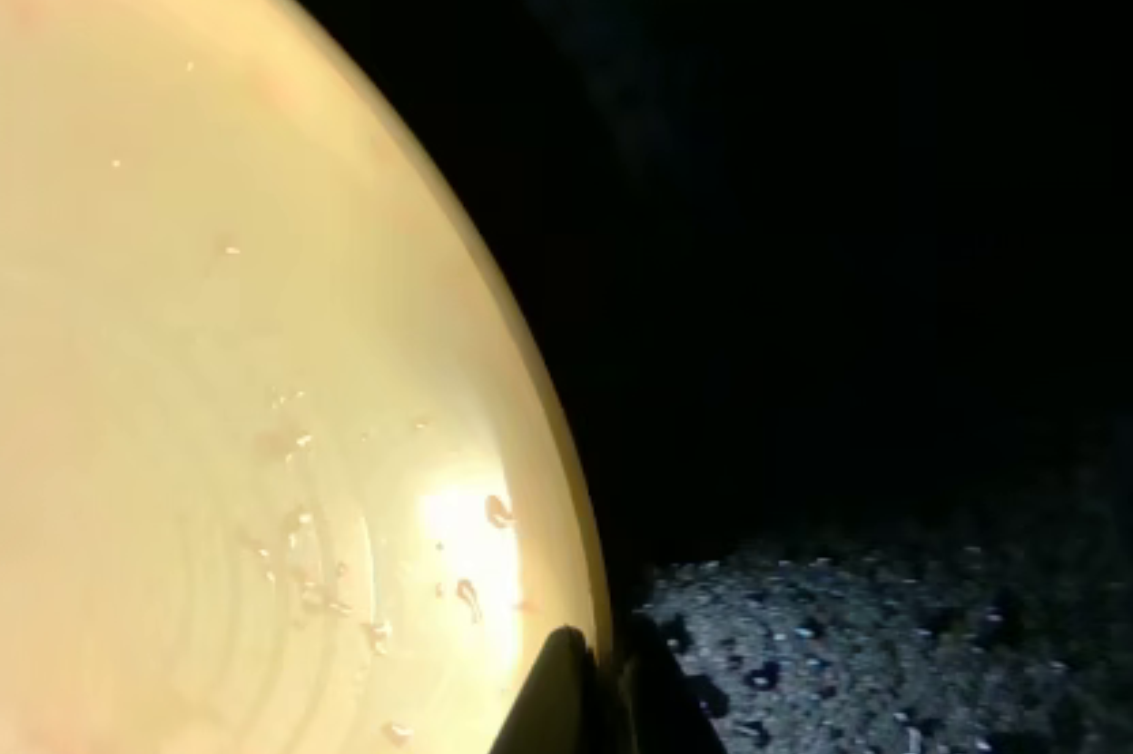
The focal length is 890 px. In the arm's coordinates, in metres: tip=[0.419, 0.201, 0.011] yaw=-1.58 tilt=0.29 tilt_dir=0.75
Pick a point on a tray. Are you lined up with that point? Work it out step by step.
Tray: pixel (1028, 295)
Spot straight below the gripper: (607, 618)
Gap right in the picture ≈ 0.045 m
Gap up in the picture ≈ 0.043 m
Picture right, in the arm's axes = (cos(yaw), sin(yaw)) = (cos(-1.58), sin(-1.58)) = (-0.009, -1.000)
Picture up, in the arm's axes = (-sin(yaw), cos(yaw)) = (1.000, -0.009)
Move = gap right × picture right + gap up × picture up = 0.045 × (-0.009, -1.000) + 0.043 × (1.000, -0.009) = (0.043, -0.045) m
Goal = tip + move = (0.419, 0.201) + (0.043, -0.045) = (0.462, 0.156) m
Distance to move = √(0.043² + (-0.045)²) = 0.062 m
Lined up (within 0.02 m)? 0.062 ≥ 0.02, so no
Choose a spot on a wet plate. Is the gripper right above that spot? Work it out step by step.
Wet plate: pixel (72, 377)
Spot straight below the gripper: (607, 618)
Gap right in the picture ≈ -0.081 m
Gap up in the picture ≈ 0.025 m
Picture right, in the arm's axes = (cos(yaw), sin(yaw)) = (cos(-1.58), sin(-1.58)) = (-0.009, -1.000)
Picture up, in the arm's axes = (-sin(yaw), cos(yaw)) = (1.000, -0.009)
Move = gap right × picture right + gap up × picture up = -0.081 × (-0.009, -1.000) + 0.025 × (1.000, -0.009) = (0.026, 0.081) m
Goal = tip + move = (0.419, 0.201) + (0.026, 0.081) = (0.445, 0.282) m
Distance to move = √(0.026² + 0.081²) = 0.085 m
Lined up (within 0.02 m)? 0.085 ≥ 0.02, so no
